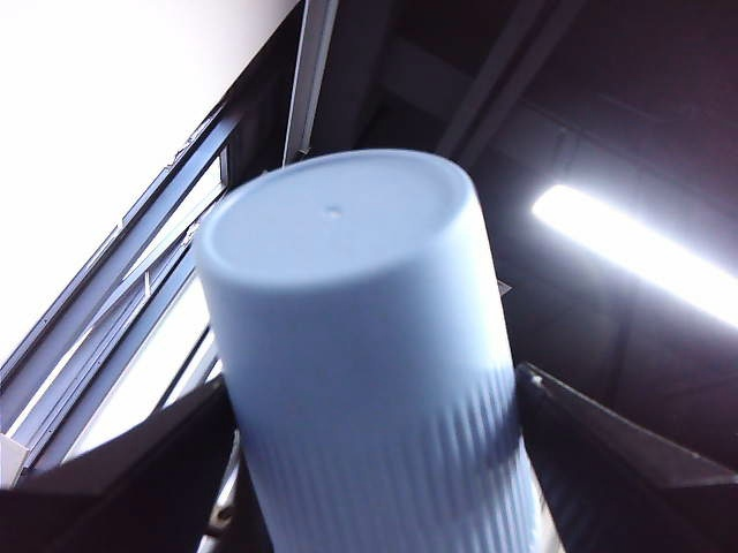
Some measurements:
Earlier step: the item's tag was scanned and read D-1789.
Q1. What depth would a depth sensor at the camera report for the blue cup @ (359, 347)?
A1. The camera is 8.9 centimeters from the blue cup @ (359, 347).

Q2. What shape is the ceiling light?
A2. It is a long, straight bar.

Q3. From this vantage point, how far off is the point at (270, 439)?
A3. Its depth is about 10.1 centimeters.

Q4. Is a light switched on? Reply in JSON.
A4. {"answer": "yes"}

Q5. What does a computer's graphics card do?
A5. It produces the images that are shown on the screen.

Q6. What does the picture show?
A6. A pale blue, ribbed plastic object like an upside-down cup is seen close up between dark gripper fingers, with windows and a bright ceiling light behind it.

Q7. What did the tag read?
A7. D-1789

